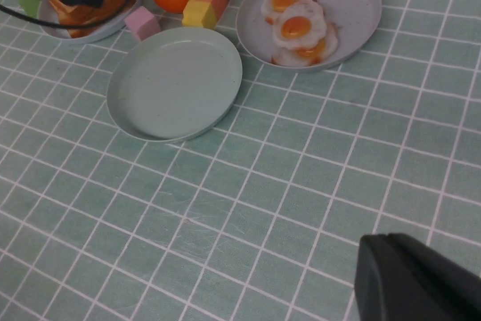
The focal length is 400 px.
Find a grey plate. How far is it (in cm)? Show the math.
Pixel: (174, 85)
Opposite edges: (127, 133), (224, 36)
Size in the image = √((224 - 127)² + (133 - 36)²) = 137 px
Actual size ≈ 18.4 cm
Depth = focal length · actual size / size in the image = 400 · 18.4 / 137 = 53.7 cm
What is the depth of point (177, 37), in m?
0.574
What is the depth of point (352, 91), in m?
0.480
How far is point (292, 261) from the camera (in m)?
0.403
